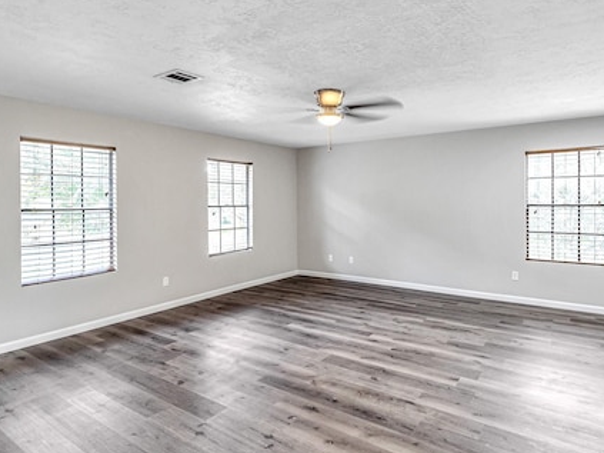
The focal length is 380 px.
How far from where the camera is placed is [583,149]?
4916 mm

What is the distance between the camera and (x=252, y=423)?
8.94 feet

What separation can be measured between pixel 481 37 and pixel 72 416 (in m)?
3.89

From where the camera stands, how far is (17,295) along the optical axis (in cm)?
425

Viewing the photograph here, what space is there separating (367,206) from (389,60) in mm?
4232

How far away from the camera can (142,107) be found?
4.50m

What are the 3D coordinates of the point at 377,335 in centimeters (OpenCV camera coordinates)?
(87, 121, 436)

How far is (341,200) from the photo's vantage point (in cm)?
734

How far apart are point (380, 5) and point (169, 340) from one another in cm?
388

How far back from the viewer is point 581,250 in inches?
199

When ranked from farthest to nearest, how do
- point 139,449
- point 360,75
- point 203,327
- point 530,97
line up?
point 203,327 → point 530,97 → point 360,75 → point 139,449

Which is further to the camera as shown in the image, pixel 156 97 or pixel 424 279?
pixel 424 279

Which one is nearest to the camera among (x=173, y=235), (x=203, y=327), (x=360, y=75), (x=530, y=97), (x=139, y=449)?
(x=139, y=449)

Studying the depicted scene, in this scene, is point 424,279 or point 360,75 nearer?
point 360,75

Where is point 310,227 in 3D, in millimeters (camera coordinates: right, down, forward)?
(197, 8, 7843)

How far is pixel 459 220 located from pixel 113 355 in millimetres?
4974

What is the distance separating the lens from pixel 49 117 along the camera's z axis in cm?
438

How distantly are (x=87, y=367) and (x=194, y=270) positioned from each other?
2.43 meters

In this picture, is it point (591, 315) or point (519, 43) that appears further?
point (591, 315)

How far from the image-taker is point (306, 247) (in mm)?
7958

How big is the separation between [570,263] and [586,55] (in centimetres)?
333

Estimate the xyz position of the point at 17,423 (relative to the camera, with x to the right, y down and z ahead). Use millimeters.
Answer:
(-1931, 1336, 2832)

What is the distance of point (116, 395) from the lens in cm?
319
